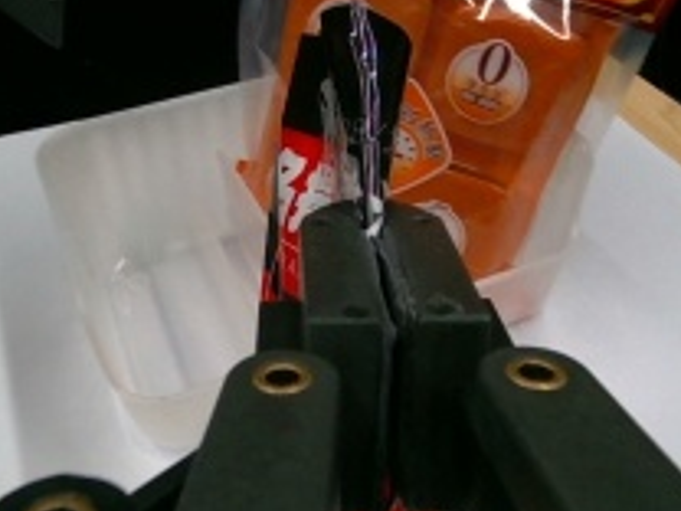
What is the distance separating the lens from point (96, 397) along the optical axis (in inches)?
13.21

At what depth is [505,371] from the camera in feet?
0.237

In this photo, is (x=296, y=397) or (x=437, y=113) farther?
(x=437, y=113)

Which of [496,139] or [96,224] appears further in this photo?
[96,224]

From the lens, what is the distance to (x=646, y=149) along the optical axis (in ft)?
1.564

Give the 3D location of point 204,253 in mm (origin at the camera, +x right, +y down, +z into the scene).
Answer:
(-77, -1, 401)

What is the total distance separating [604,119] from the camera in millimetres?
318

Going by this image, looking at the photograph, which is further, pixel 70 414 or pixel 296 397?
pixel 70 414

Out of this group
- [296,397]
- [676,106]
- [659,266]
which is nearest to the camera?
[296,397]

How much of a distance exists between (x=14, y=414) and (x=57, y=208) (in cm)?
9.9

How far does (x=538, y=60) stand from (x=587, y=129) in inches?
1.61

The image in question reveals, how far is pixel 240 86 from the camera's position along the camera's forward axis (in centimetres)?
36.1

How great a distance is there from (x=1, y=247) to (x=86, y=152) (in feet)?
0.344

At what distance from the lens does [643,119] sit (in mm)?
530

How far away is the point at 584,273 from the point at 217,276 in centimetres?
20.0

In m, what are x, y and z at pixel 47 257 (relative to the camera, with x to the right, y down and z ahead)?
(-0.167, 0.001, 0.399)

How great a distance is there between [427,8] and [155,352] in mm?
209

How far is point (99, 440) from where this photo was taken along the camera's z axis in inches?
12.60

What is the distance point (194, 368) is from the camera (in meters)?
0.349

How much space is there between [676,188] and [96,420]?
361mm

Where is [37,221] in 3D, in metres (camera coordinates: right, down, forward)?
(-0.183, -0.021, 0.421)

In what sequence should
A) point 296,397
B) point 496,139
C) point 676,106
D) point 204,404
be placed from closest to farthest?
point 296,397, point 204,404, point 496,139, point 676,106

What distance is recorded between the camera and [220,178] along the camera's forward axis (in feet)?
1.271
